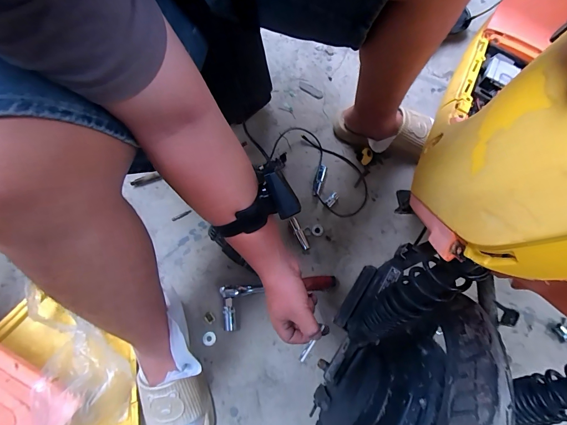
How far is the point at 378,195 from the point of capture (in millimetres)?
743

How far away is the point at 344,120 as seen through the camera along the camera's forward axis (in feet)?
2.494

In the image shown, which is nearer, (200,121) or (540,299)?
(200,121)

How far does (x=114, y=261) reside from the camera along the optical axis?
36.3 cm

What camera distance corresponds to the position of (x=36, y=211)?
25.7 centimetres

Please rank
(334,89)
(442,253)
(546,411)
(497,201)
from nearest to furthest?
(497,201) → (442,253) → (546,411) → (334,89)

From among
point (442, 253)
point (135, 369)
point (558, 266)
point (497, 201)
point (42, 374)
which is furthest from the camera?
point (135, 369)

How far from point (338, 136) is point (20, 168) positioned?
659mm

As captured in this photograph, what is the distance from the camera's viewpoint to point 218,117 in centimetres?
36.6

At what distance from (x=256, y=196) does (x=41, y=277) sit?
0.805 feet

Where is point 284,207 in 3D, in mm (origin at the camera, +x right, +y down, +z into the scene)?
(2, -8, 423)

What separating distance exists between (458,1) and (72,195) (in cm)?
49.5

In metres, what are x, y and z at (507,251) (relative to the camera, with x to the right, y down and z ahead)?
(0.154, 0.026, 0.211)

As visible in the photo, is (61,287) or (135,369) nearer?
(61,287)

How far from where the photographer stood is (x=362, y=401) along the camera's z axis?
406mm

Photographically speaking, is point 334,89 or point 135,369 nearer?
point 135,369

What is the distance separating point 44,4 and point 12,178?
0.411ft

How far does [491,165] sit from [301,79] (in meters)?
0.676

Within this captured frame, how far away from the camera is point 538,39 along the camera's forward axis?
0.651 metres

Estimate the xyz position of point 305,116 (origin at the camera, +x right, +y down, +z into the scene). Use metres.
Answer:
(0.060, -0.255, 0.805)

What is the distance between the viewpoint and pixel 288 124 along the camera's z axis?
2.620 feet

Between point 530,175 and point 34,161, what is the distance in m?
0.363

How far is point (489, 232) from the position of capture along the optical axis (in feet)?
0.735
